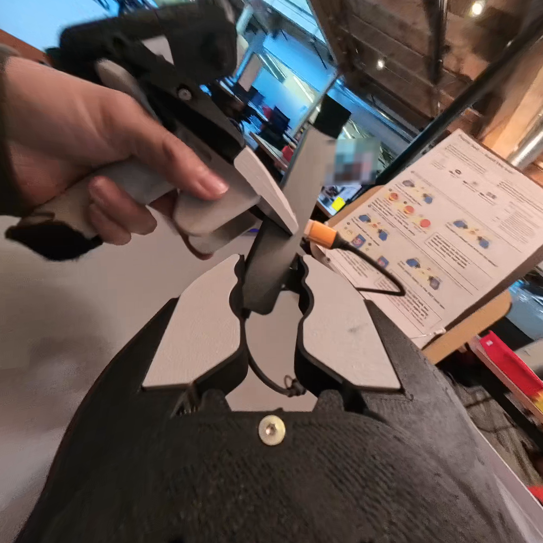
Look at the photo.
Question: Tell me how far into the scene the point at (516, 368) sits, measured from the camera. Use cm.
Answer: Depth: 130.8 centimeters.

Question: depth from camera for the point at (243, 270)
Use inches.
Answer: Approximately 5.0 inches.

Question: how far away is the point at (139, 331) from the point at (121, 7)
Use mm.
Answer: Approximately 4633 millimeters.

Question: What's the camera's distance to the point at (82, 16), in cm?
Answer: Roughly 73.4 centimeters from the viewpoint.

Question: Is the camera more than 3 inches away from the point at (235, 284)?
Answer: Yes

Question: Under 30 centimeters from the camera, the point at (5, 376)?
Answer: Yes

